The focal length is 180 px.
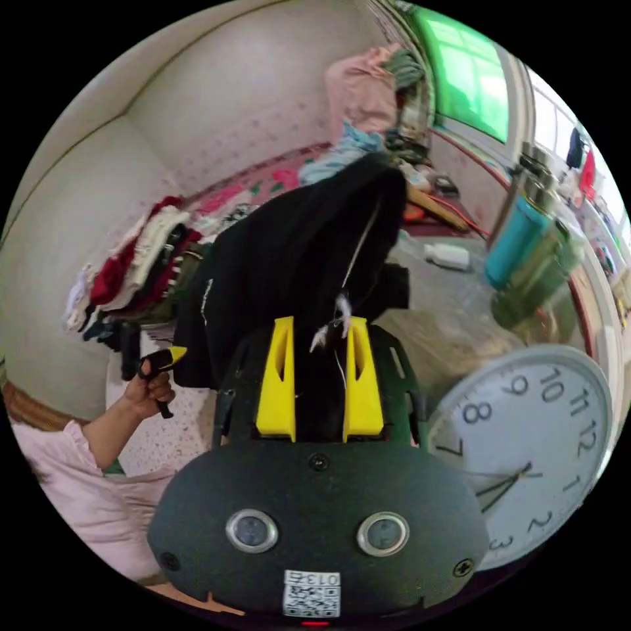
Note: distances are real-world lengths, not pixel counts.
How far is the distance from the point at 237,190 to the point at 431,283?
2096mm

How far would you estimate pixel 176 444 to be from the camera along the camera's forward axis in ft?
1.523

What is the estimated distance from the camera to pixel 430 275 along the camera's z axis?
0.469m

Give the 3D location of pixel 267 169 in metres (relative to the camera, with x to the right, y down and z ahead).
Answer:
(-0.568, -1.797, 1.711)

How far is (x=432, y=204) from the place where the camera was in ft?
2.291

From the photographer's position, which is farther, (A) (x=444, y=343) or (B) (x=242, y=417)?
(A) (x=444, y=343)

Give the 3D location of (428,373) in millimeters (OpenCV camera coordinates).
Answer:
(263, 121, 371)

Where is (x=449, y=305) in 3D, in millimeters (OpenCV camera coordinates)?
(362, -40, 417)

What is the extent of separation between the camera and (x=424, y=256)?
1.591 ft

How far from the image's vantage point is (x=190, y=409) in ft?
1.668

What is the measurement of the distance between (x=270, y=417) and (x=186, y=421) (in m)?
0.683

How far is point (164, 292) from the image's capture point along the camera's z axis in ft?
1.520

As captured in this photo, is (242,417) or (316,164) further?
(316,164)

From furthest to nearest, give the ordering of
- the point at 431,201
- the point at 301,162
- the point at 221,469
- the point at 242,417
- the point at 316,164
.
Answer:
the point at 301,162, the point at 316,164, the point at 431,201, the point at 242,417, the point at 221,469

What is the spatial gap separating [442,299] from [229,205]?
1.878 m

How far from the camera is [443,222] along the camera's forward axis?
0.696 m

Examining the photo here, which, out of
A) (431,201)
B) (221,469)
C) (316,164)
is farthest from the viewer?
(316,164)

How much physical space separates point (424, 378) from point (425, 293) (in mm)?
230

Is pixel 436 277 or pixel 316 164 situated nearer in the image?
pixel 436 277

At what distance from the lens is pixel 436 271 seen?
1.531 feet

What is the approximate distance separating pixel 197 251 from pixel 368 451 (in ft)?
2.440

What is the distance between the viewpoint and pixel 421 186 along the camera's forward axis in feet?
2.567
